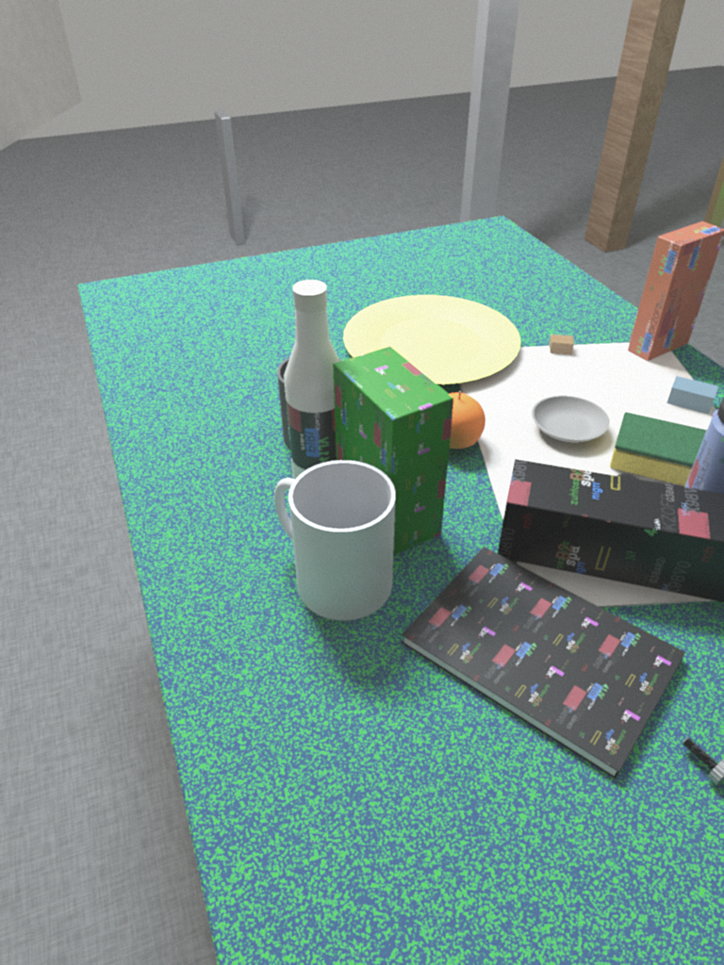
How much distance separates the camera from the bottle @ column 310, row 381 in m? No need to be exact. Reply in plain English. 0.68 meters or so.
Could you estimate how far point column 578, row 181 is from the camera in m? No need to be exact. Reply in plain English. 3.66 meters, roughly.
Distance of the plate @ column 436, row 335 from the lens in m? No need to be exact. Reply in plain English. 1.03 meters, roughly.
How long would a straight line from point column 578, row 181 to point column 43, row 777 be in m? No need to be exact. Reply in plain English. That's roughly 3.55 meters.
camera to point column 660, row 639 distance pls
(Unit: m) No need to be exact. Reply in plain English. Somewhere near 0.62 meters.
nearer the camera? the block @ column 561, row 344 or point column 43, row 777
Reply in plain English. I'd say the block @ column 561, row 344.
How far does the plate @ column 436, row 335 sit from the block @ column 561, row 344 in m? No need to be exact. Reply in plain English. Close to 0.17 meters.
